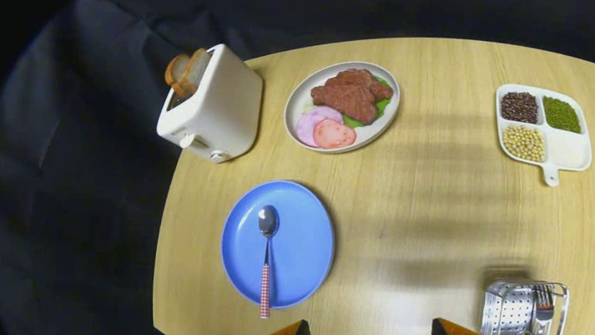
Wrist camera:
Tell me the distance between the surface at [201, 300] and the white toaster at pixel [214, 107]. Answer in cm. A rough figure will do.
About 39 cm.

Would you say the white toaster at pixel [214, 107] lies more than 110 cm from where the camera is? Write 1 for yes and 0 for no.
0

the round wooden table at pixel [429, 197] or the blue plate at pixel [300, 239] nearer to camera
The round wooden table.

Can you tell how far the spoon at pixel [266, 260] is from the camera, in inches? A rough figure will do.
About 15 in.

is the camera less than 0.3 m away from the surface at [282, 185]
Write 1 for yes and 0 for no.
0

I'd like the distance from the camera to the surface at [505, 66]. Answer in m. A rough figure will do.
About 0.36 m.

